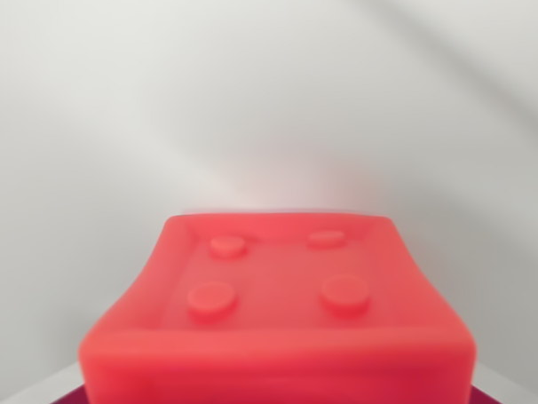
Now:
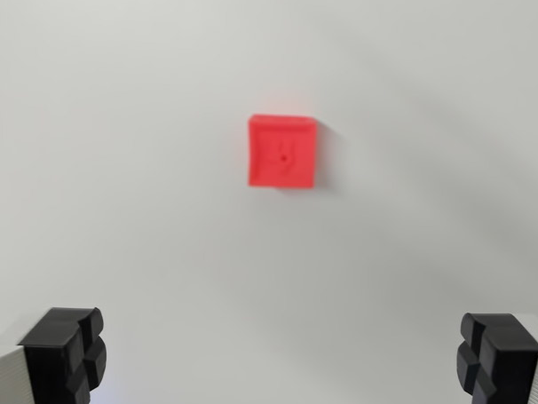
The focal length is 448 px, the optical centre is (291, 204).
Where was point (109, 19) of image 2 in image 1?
out of view
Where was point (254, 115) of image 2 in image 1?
[174, 224]
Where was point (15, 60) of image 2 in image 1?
out of view
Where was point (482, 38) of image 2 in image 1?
out of view
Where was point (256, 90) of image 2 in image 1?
[185, 120]
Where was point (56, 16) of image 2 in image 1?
out of view
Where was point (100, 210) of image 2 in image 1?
out of view
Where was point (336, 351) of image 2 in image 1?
out of view
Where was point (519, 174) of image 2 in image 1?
out of view
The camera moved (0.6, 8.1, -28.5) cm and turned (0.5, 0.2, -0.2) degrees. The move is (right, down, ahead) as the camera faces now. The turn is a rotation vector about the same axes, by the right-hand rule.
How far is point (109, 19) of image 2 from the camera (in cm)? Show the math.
In image 1: out of view, so can't triangulate
Estimated depth ~ 37.1 cm
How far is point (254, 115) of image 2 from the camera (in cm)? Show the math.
In image 1: (174, 224)
Lens distortion: small
With the camera's turn undone = (174, 224) rotated by (-0.5, -0.2, 0.2) degrees = (172, 228)
Shift in y = 228 - 115 = 113 px
Pixels from centre = 228 - 204 = 24 px
Depth = (focal length * move down - pixels from centre * move ahead) / shift = (448 * 8.1 - 24 * (-28.5)) / 113 = (3628.8 - (-684)) / 113 = 4312.8 / 113 = 38.2 cm
